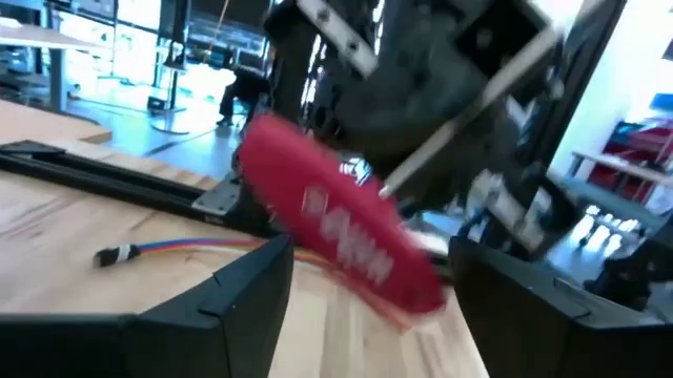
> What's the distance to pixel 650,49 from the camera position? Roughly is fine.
2.9 m
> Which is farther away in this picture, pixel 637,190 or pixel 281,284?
Pixel 637,190
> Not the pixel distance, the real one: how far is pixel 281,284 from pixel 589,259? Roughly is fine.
3.6 m
